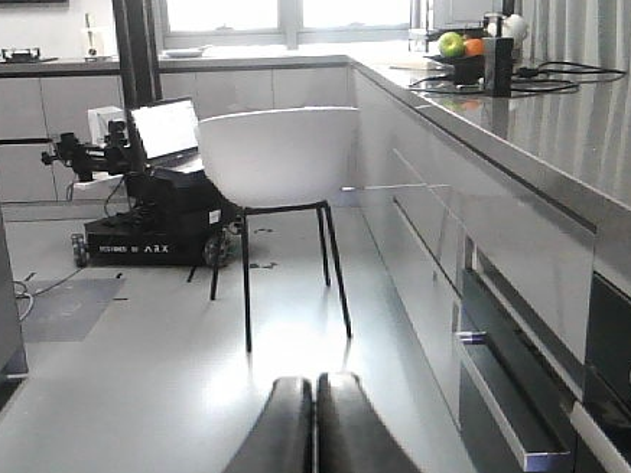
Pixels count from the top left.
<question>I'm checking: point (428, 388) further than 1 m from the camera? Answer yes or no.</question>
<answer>Yes.</answer>
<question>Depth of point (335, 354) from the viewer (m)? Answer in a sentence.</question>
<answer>It's about 2.27 m away.</answer>
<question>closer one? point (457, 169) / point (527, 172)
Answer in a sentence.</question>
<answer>It looks like point (527, 172) is nearer.</answer>
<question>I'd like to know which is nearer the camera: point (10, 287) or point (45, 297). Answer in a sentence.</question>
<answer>Point (10, 287) is in front.</answer>
